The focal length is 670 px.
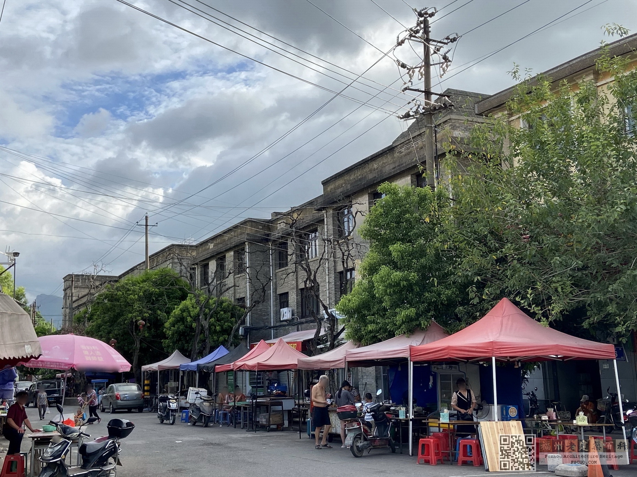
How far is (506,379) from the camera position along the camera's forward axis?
17.7 meters

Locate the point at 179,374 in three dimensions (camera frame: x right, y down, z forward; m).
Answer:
(-8.05, 7.91, 39.00)

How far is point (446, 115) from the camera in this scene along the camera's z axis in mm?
25484

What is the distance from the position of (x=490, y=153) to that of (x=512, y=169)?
103cm

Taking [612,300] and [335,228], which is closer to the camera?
[612,300]

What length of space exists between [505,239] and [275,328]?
68.9 ft

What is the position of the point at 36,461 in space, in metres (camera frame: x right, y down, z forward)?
(-5.05, 3.99, 12.05)

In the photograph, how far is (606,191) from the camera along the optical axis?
13.7m

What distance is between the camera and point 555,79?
2216 centimetres

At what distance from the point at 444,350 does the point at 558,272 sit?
9.68 feet

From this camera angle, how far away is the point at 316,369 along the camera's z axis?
19.3 metres

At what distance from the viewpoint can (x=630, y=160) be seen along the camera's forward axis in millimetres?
13867

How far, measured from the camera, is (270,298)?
120ft

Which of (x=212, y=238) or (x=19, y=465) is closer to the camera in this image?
(x=19, y=465)

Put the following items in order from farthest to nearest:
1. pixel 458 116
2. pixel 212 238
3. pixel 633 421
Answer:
pixel 212 238
pixel 458 116
pixel 633 421

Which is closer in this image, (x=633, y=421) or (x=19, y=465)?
(x=19, y=465)

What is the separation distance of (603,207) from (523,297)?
3.99 metres

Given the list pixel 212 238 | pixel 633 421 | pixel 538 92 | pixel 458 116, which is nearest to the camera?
pixel 633 421

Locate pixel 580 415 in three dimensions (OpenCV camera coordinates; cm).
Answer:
(526, 355, 1353)

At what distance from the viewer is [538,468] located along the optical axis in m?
12.8

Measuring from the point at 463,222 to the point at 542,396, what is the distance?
9538mm

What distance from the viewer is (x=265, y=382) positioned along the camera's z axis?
34938 millimetres

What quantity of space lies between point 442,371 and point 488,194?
18.3 ft
